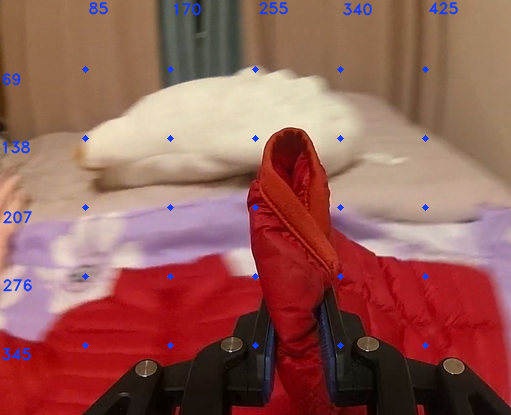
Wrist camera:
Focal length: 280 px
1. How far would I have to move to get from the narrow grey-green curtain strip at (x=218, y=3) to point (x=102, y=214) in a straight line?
896 mm
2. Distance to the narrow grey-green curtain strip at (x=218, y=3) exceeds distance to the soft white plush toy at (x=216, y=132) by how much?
420 mm
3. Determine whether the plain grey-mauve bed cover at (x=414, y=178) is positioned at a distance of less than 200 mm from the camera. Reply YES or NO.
NO
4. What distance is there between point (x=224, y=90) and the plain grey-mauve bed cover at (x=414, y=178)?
397 mm
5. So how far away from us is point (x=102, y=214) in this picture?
484 mm
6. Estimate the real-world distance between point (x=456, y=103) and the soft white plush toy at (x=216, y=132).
1132 mm
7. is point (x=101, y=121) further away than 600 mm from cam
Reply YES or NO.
YES
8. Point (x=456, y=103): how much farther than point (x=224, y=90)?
475 mm
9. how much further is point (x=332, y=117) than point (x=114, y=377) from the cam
239 mm
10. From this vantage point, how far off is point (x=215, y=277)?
367 mm
